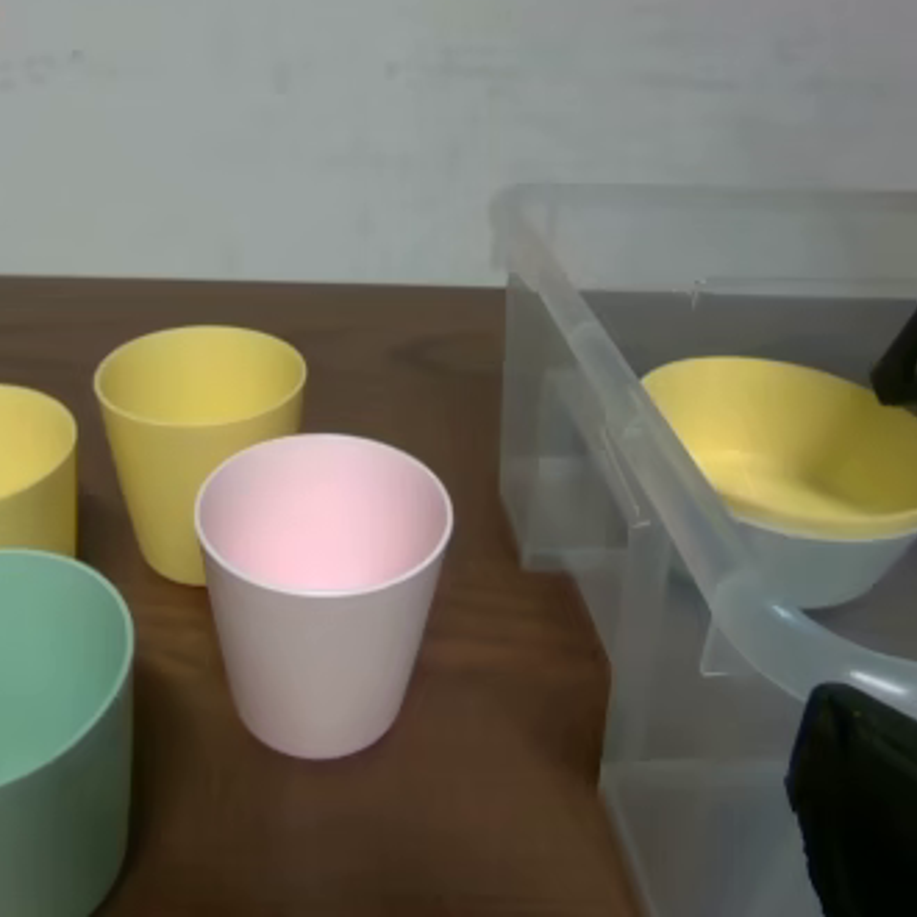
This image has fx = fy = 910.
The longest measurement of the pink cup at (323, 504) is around 9.9 cm.
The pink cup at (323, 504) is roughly 6.5 cm across.
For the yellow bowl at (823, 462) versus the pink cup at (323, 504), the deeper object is the yellow bowl.
